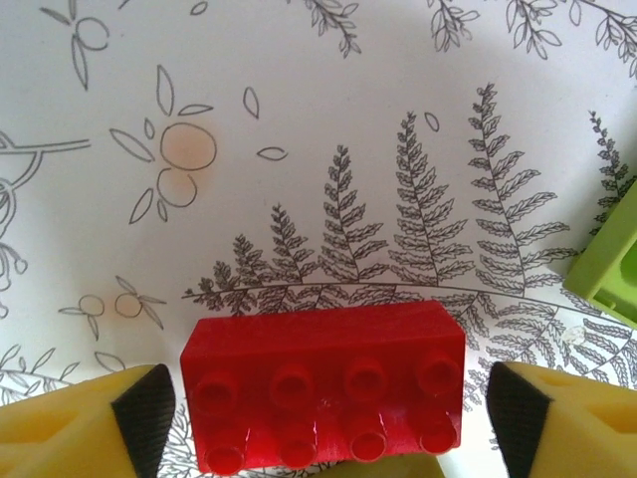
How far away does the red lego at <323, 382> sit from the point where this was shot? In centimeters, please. Approximately 8.5 cm.
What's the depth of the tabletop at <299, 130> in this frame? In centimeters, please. Approximately 9.1 cm.
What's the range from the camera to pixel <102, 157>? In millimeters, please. Approximately 89 mm.
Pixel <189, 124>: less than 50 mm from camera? No.
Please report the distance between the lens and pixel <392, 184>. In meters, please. Approximately 0.096 m.
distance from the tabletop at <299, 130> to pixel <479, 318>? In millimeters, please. Approximately 70 mm.
